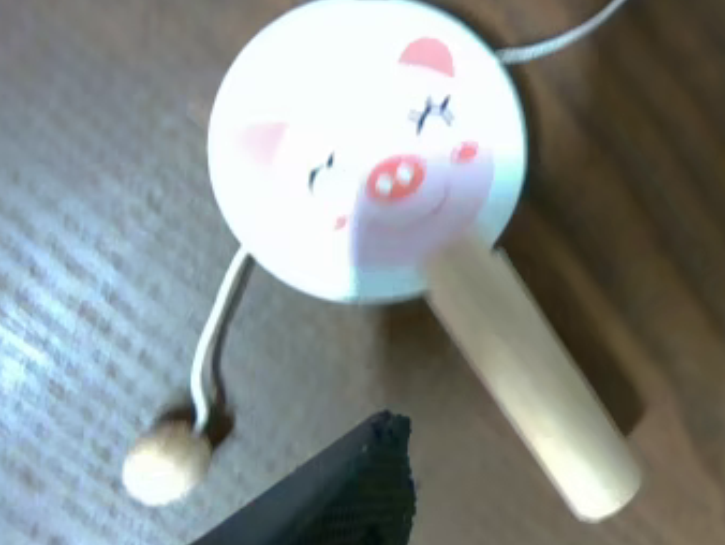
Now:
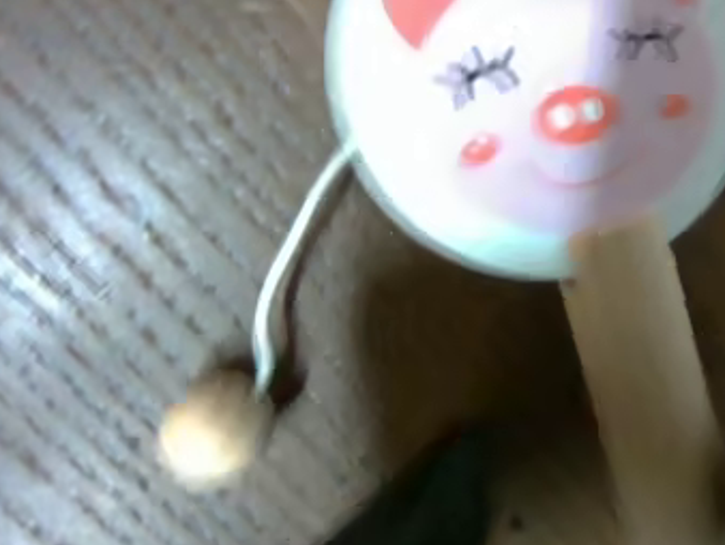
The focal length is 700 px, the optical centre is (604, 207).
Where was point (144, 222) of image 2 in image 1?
[101, 285]
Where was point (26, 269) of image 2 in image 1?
[14, 329]
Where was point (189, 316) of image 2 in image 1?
[141, 352]
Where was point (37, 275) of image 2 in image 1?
[22, 334]
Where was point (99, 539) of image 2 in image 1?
[85, 533]
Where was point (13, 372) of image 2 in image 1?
[5, 417]
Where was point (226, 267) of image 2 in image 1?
[164, 311]
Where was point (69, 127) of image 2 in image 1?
[40, 222]
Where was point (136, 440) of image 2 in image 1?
[108, 451]
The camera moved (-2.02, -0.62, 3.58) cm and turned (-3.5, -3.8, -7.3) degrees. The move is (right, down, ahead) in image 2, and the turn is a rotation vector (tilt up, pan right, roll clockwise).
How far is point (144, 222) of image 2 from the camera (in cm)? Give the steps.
In image 1: (101, 285)
Lens distortion: too large to triangulate
Depth by eye ≈ 8.2 cm
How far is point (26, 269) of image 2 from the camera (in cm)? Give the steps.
In image 1: (14, 329)
Lens distortion: too large to triangulate
Depth by eye ≈ 8.0 cm
